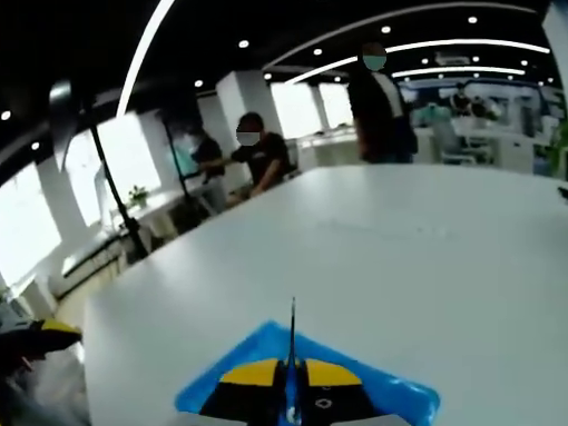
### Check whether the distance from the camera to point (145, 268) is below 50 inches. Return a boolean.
True

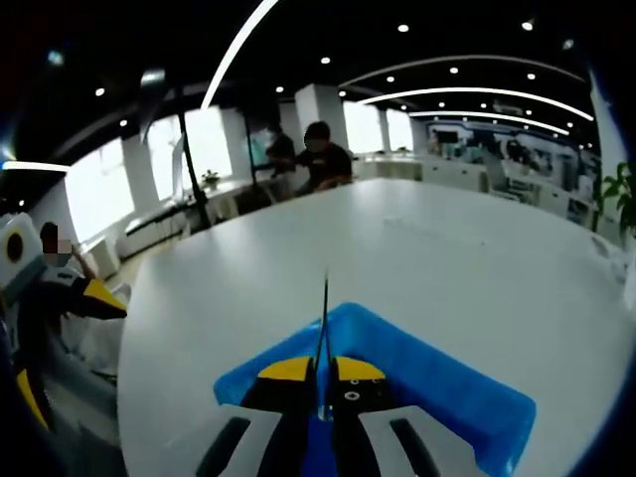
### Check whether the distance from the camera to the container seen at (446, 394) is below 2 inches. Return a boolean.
False

